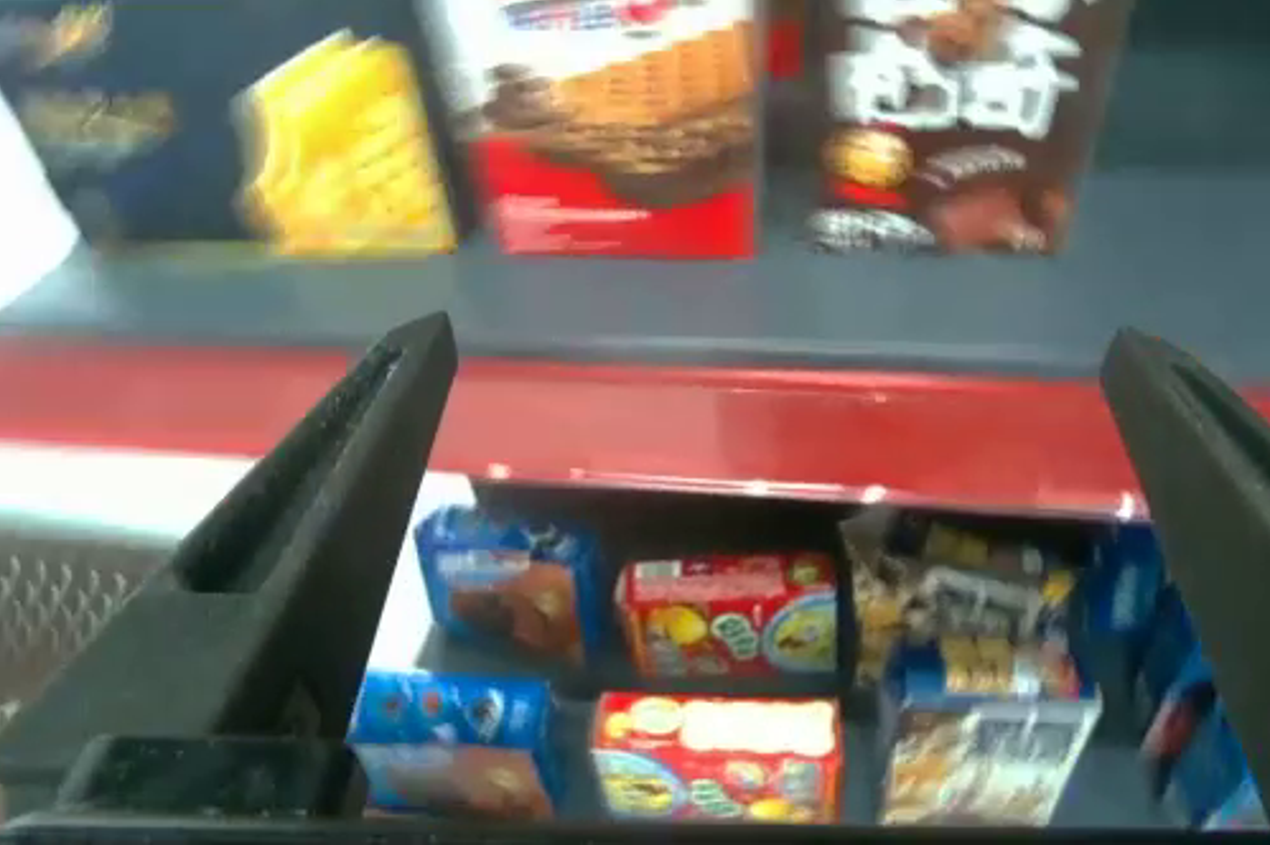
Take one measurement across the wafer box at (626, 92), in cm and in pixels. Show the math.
Real size: about 10.3 cm
Edges: (449, 92), (757, 92)
Size in the image = 757 - 449 = 308 px
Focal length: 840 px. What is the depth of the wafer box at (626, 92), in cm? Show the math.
Distance = focal length * real size / size in the image = 840 * 10.3 / 308 = 28.1 cm
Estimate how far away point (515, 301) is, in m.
0.295
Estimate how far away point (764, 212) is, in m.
0.328
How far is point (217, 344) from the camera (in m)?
0.292
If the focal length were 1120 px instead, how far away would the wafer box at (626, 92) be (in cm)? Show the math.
Distance = focal length * real size / size in the image = 1120 * 10.3 / 308 = 37.5 cm
